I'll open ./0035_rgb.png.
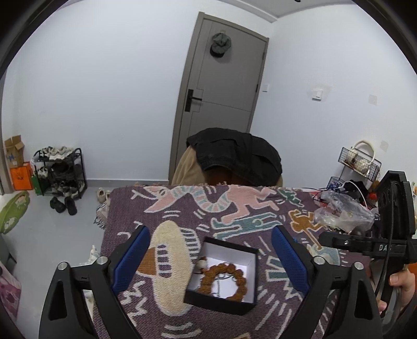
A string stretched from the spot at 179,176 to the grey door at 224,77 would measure 52 inches.
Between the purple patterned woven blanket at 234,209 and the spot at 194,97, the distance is 54 inches.
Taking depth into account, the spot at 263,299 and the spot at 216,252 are 5 inches apart.
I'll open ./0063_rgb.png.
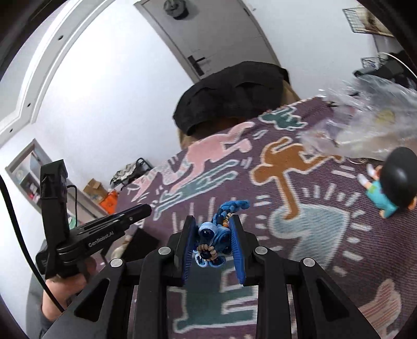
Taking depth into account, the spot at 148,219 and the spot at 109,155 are 78 inches apart.
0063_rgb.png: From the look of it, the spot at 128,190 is 22 inches from the camera.
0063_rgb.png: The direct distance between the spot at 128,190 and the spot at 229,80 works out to 23 inches.
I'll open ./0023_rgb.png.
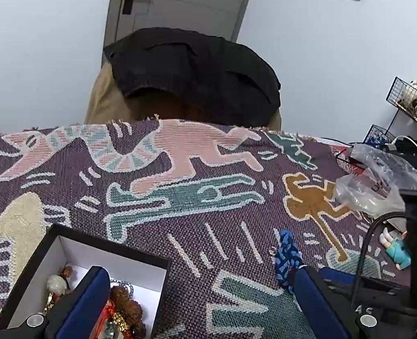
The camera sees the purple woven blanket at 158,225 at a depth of 11 inches.
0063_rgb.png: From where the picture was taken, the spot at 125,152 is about 73 inches away.
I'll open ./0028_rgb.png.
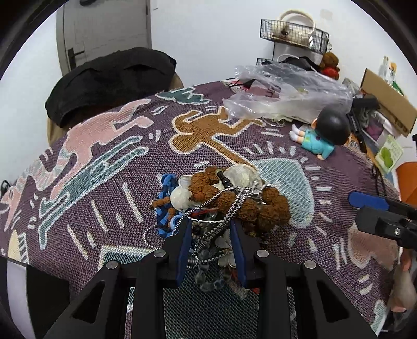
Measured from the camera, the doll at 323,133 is 7 inches away.
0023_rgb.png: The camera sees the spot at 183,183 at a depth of 14 inches.
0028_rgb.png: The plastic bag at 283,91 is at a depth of 8 inches.
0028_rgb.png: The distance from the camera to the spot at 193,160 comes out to 8 inches.
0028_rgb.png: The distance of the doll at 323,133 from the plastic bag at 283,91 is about 4 inches.
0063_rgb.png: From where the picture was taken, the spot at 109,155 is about 74 inches away.
